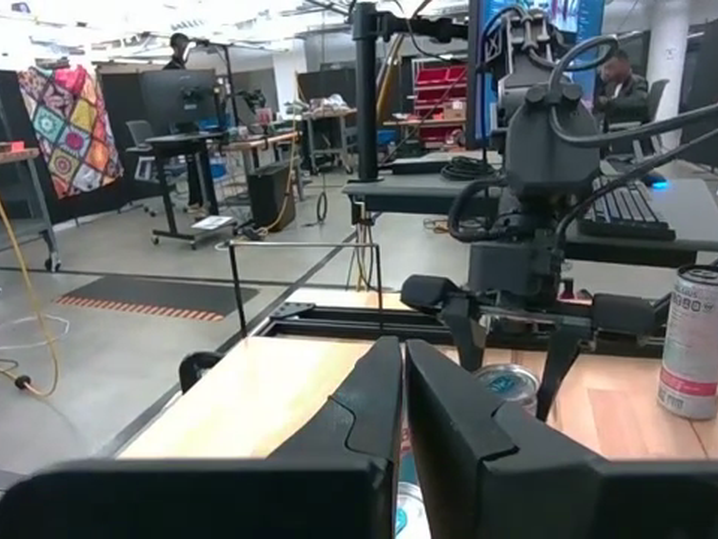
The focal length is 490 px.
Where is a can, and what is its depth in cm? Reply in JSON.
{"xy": [705, 298], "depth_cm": 46.1}
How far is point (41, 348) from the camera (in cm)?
267.2
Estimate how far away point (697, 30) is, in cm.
463.4
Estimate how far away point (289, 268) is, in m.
3.62
